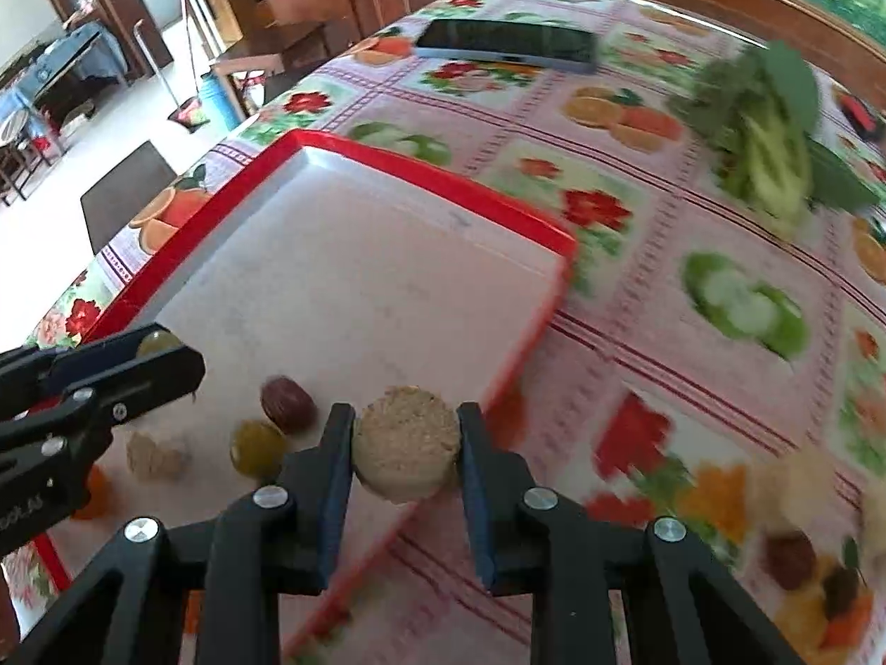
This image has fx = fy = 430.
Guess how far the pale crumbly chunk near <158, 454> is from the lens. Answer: approx. 0.165 m
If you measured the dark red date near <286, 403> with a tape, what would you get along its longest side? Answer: approx. 0.029 m
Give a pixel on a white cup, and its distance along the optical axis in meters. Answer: white cup not visible
